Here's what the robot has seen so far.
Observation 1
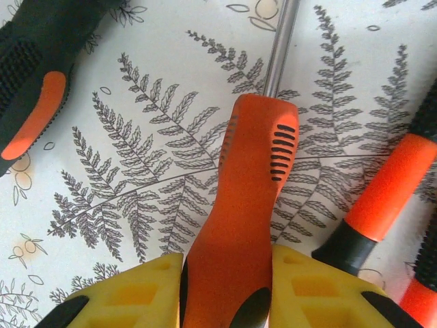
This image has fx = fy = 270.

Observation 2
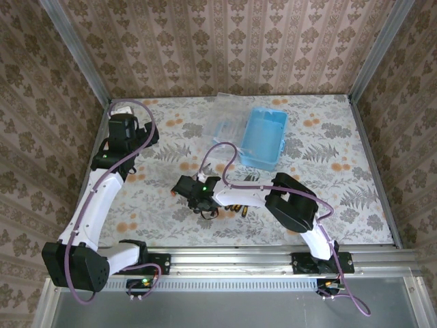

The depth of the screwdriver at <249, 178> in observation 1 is 8.2 centimeters.
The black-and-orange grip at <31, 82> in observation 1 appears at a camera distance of 8.9 centimeters.
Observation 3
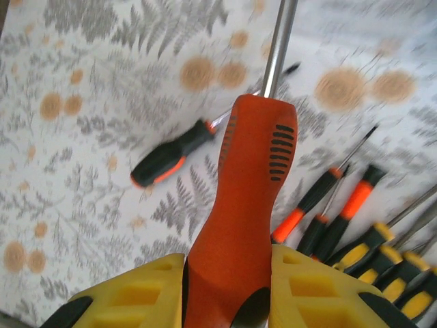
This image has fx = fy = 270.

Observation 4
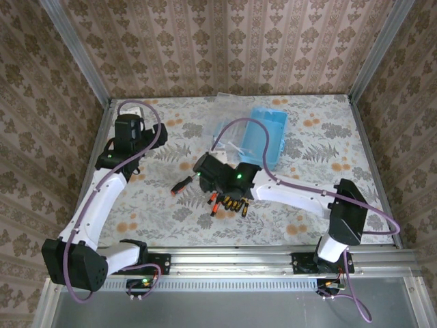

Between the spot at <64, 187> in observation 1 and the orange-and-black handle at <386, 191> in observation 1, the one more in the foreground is the orange-and-black handle at <386, 191> in observation 1.
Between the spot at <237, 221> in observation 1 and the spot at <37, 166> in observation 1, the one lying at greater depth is the spot at <37, 166> in observation 1.
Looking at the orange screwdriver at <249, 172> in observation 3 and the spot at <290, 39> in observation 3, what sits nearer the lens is the orange screwdriver at <249, 172> in observation 3.
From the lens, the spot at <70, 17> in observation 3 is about 37.1 centimeters away.
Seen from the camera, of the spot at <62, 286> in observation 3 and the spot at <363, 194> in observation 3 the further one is the spot at <62, 286> in observation 3.
